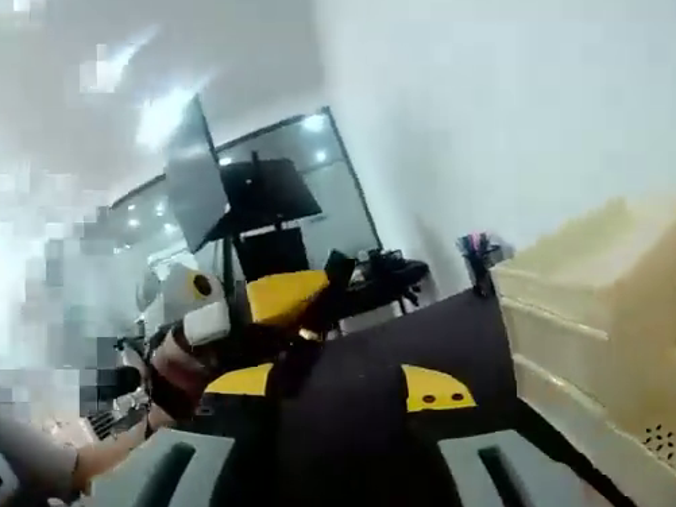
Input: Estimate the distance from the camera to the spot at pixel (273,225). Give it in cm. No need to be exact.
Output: 116 centimeters
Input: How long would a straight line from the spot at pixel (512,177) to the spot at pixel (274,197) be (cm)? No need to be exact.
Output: 98 centimeters
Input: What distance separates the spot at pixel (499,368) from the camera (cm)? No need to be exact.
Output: 29 centimeters
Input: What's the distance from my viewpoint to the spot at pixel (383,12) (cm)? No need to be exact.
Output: 62 centimeters
